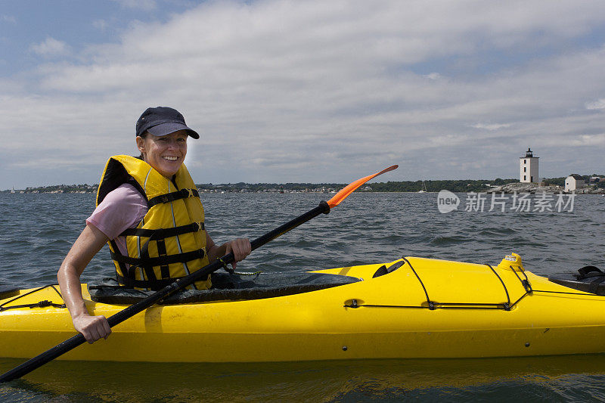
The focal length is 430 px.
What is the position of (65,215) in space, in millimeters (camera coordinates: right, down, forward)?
(-10279, 623, 18609)

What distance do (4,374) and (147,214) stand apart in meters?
1.25

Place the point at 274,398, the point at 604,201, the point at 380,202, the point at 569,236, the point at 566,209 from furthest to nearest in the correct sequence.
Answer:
the point at 604,201 > the point at 380,202 > the point at 566,209 > the point at 569,236 > the point at 274,398

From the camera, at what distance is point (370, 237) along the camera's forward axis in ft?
32.3

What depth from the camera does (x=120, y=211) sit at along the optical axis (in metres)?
2.47

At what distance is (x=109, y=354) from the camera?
291 centimetres

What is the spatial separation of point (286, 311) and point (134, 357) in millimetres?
1064

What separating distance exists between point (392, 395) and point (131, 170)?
2.13 m

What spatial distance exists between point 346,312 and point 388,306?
30 cm

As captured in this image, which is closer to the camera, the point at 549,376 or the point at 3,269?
the point at 549,376

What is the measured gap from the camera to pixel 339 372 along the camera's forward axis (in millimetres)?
2941

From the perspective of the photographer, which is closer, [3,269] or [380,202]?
[3,269]

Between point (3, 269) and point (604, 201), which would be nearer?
point (3, 269)

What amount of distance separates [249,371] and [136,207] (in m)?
1.35

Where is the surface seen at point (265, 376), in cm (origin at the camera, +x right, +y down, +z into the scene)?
(-25, 118, 288)

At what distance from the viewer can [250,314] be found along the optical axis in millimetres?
2902

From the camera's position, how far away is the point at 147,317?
284 centimetres

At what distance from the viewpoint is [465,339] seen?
2.98 m

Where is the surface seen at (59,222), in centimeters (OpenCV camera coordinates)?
(-821, 71, 1449)

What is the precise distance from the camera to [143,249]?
2.63m

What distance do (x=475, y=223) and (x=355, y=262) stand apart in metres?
9.27

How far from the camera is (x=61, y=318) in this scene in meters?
2.89

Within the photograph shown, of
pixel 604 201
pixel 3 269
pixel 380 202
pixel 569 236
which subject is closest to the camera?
pixel 3 269
